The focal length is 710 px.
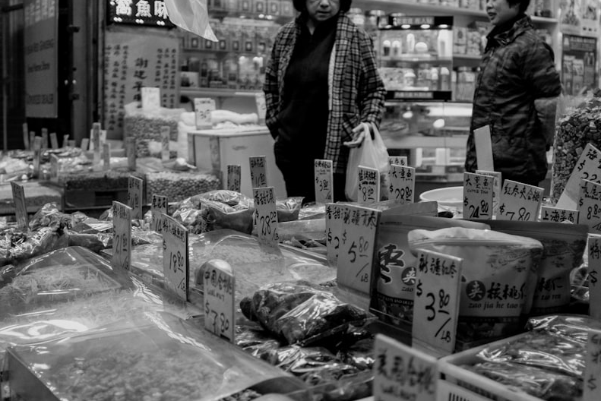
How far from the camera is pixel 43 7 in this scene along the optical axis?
17.0 ft

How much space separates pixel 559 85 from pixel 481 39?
11.9 ft

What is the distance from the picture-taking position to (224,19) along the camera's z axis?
17.7ft

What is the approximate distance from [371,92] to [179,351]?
2332 mm

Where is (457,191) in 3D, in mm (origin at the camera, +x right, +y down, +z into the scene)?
(575, -35, 2619)

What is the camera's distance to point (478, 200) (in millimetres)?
1529

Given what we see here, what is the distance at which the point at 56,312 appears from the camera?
1.32 meters

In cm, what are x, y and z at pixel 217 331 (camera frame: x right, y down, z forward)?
(-12, 19, 106)

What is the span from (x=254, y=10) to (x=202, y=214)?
376cm

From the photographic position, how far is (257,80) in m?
5.54

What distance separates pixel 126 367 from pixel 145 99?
3495mm

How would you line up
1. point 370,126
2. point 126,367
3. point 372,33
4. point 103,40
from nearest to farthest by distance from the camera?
1. point 126,367
2. point 370,126
3. point 103,40
4. point 372,33

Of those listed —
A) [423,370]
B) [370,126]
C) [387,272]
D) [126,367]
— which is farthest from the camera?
[370,126]

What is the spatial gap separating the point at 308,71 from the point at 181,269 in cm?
196

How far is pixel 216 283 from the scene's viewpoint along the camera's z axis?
40.6 inches

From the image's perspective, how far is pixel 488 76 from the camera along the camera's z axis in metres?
3.06

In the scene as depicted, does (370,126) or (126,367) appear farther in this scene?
(370,126)

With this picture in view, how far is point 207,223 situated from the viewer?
1.93 m

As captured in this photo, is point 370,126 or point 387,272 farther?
point 370,126

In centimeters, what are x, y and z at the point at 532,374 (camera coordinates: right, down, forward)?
(29, 22, 91)

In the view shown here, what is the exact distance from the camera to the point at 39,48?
5.32 m

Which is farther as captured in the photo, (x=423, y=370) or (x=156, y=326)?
(x=156, y=326)

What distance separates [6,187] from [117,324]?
2277 mm
